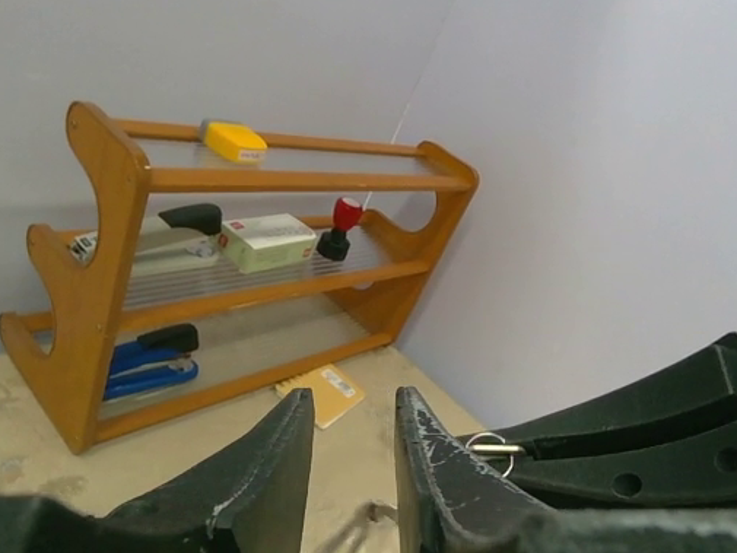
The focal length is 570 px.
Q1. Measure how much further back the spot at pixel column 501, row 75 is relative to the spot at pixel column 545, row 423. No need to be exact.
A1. About 23 inches.

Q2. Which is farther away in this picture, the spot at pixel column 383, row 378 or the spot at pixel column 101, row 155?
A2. The spot at pixel column 383, row 378.

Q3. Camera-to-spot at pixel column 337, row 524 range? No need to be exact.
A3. About 23 inches.

